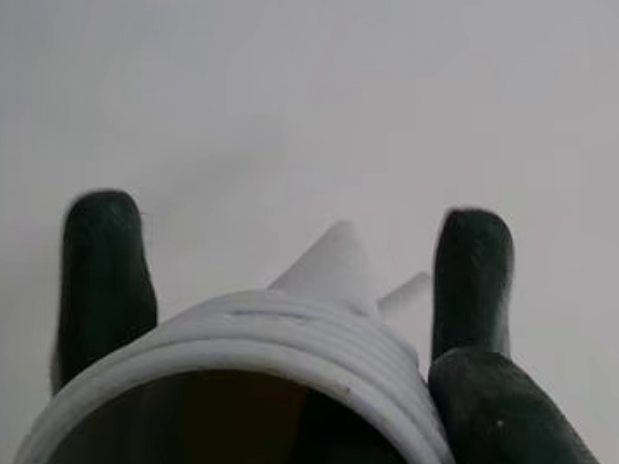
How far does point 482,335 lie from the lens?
12.5 centimetres

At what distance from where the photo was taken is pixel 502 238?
0.142 m

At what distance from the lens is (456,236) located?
0.469 ft

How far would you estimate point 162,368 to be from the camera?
0.218 ft

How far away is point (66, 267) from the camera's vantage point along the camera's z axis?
0.144 m

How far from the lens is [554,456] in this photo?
0.199ft
